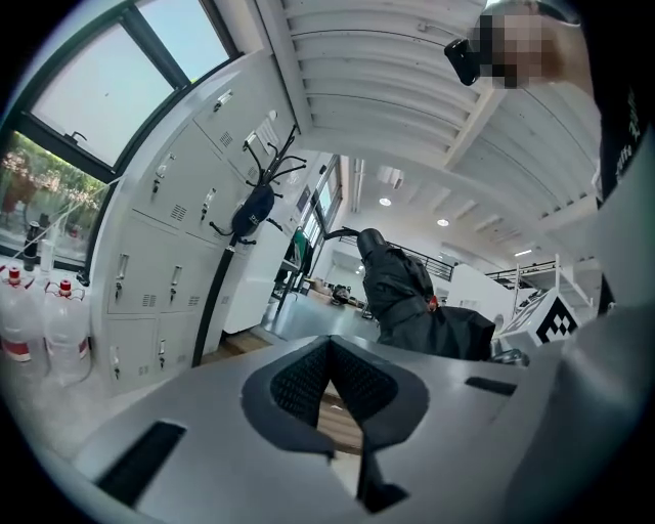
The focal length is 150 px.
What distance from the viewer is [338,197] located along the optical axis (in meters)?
5.839

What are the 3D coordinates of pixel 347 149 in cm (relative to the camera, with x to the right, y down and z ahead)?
(25.1, -143.3, 171.1)

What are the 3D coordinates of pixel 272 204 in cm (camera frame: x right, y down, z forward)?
(-27.4, -28.9, 71.9)

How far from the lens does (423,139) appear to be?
1.358 meters

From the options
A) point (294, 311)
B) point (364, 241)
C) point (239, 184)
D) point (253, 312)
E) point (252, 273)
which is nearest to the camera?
point (364, 241)

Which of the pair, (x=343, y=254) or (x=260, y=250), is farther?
(x=343, y=254)

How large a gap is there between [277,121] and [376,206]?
6.156 metres

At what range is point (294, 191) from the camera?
217.6 cm

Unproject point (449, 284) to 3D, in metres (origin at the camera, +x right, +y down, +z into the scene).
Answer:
(5.733, 1.038, 6.127)

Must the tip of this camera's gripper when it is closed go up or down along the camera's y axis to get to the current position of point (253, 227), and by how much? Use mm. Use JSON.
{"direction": "up", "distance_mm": 228}

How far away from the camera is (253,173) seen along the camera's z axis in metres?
0.882

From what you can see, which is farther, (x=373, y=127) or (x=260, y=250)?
(x=373, y=127)

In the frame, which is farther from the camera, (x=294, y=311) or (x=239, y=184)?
(x=294, y=311)

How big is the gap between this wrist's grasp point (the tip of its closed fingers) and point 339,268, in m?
6.222

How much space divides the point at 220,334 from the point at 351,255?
18.379 feet

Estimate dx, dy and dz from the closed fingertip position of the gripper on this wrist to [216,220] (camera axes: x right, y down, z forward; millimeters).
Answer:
(-646, -292, 649)

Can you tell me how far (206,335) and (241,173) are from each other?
0.949 metres

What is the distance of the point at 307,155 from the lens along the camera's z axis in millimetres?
2110

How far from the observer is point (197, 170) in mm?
532

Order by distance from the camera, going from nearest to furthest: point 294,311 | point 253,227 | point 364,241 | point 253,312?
point 364,241 < point 253,227 < point 253,312 < point 294,311

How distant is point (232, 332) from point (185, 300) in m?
0.578

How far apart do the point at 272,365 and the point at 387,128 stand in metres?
2.260

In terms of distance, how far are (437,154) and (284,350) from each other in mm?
2331

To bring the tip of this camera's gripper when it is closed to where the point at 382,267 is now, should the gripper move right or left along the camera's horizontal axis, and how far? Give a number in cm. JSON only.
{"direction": "right", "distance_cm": 5.4}

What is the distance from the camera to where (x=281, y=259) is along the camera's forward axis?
1635 millimetres

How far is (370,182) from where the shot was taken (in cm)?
540.6

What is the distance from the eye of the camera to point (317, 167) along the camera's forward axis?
8.580 ft
